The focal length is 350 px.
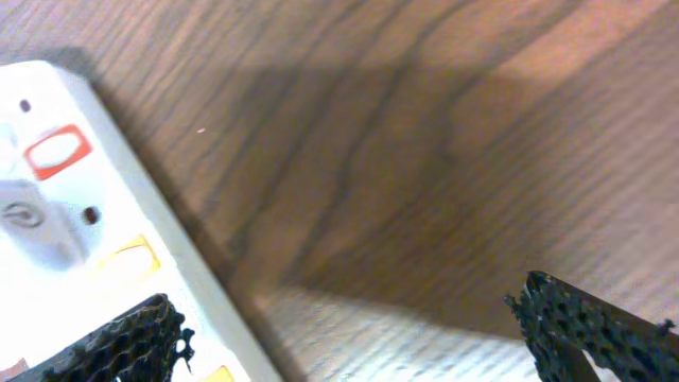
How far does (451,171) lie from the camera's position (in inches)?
4.54

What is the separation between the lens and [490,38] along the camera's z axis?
0.114 metres

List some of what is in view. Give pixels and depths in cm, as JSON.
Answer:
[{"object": "red-marked switch", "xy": [58, 151], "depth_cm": 12.8}]

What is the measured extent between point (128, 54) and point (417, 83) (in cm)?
12.6

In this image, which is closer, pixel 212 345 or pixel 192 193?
pixel 212 345

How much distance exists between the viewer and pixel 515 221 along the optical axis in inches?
4.30

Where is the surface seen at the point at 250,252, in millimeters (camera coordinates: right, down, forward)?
(-32, 24, 131)

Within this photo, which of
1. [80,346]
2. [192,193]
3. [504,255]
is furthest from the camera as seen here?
[192,193]

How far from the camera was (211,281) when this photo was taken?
0.129 meters

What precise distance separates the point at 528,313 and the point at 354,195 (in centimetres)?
6.3

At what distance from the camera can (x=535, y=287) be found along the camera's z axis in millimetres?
88

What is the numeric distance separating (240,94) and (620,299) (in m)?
0.145

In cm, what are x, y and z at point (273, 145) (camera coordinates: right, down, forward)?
(-2.4, -1.7, 13.2)

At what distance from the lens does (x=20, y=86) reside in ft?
0.440

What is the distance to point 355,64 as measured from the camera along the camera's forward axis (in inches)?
4.94

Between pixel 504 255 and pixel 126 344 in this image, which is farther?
pixel 504 255

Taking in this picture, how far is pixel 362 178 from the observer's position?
0.402 ft

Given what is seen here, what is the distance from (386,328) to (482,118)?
0.078 metres
